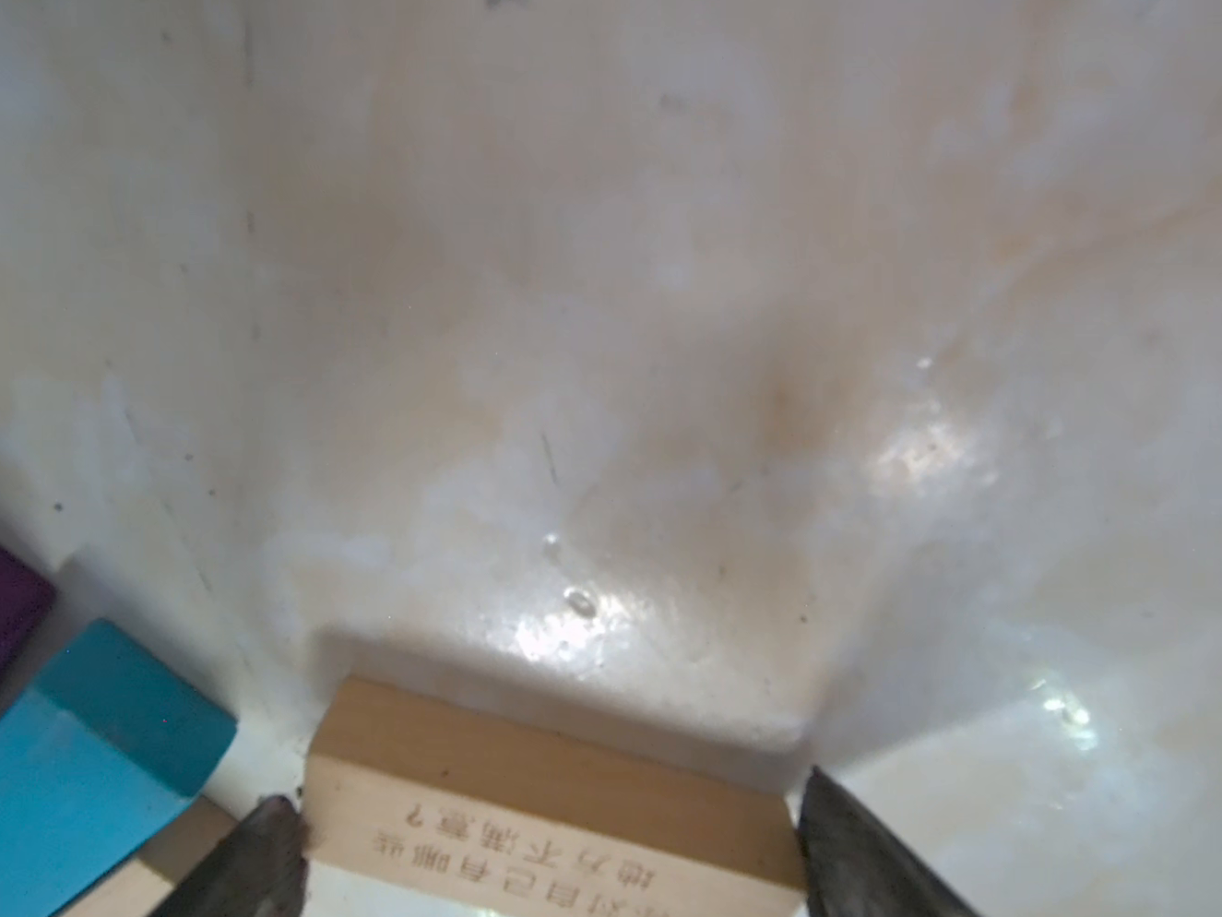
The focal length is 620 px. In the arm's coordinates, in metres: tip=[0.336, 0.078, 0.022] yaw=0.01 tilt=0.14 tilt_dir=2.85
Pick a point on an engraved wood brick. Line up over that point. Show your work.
Engraved wood brick: at (549, 849)
Going straight down, the gripper lands at: (557, 827)
Gap right in the picture: about 0.000 m
Gap up in the picture: about 0.002 m
Picture right, in the arm's axes = (cos(yaw), sin(yaw)) = (cos(0.01), sin(0.01)) = (1.000, 0.010)
Picture up, in the arm's axes = (-sin(yaw), cos(yaw)) = (-0.010, 1.000)
Move = gap right * picture right + gap up * picture up = 0.000 * (1.000, 0.010) + 0.002 * (-0.010, 1.000) = (0.000, 0.002) m
Goal = tip + move = (0.336, 0.078) + (0.000, 0.002) = (0.336, 0.080) m
Distance to move = sqrt(0.000^2 + 0.002^2) = 0.002 m
Lined up before the move (within 0.02 m)? 0.002 < 0.02, so yes
